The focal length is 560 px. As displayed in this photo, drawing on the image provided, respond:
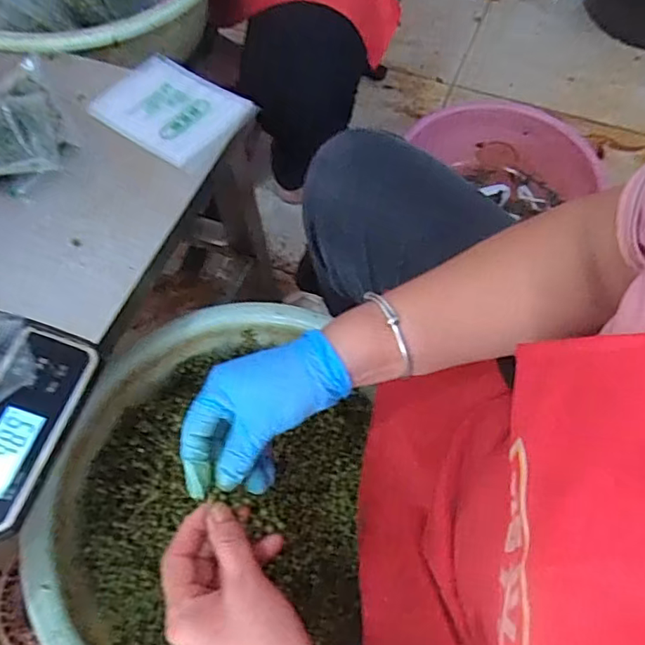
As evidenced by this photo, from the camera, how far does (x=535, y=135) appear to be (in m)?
1.058

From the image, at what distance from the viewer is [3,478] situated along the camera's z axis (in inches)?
16.23

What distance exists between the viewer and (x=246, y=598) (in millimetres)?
337

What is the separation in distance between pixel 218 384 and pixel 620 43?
4.686 ft

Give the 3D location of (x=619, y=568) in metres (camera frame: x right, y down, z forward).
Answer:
(0.110, 0.091, 0.206)

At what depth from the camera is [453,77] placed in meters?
1.283

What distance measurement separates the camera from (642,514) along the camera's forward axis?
20.5 centimetres

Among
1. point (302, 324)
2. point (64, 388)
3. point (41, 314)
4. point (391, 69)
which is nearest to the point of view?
point (64, 388)

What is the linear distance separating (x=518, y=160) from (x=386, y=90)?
34.4 cm

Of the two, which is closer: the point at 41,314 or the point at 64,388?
the point at 64,388

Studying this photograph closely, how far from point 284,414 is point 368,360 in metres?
0.067

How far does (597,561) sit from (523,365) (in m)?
0.114

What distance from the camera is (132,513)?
54.7 centimetres

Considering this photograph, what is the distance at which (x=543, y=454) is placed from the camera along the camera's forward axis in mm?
259

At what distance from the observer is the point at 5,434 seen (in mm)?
422

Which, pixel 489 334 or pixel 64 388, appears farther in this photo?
pixel 64 388

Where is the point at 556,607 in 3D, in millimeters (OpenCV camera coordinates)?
(93, 113, 222)

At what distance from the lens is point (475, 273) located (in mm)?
381

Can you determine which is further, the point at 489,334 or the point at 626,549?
the point at 489,334

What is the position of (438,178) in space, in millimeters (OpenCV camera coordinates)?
(107, -133, 508)

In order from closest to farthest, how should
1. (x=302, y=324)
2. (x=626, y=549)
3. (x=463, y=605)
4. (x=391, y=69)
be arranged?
(x=626, y=549) → (x=463, y=605) → (x=302, y=324) → (x=391, y=69)

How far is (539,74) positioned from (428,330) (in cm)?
114.5

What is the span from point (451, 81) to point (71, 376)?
1.140 meters
